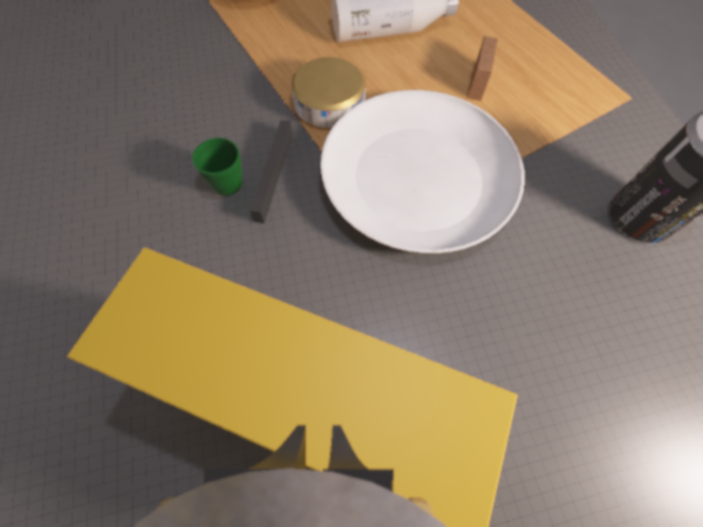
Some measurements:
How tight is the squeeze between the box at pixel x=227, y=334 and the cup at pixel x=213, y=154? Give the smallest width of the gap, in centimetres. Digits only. 13
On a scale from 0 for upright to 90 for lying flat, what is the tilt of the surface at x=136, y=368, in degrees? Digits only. 90
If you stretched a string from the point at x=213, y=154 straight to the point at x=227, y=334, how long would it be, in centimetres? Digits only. 26
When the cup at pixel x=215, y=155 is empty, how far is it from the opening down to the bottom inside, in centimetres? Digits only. 4
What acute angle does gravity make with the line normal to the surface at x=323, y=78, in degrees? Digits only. 0
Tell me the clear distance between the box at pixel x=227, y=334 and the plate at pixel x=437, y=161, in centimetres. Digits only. 12
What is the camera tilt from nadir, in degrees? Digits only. 26
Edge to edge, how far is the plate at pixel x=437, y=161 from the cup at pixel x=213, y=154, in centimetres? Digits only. 8
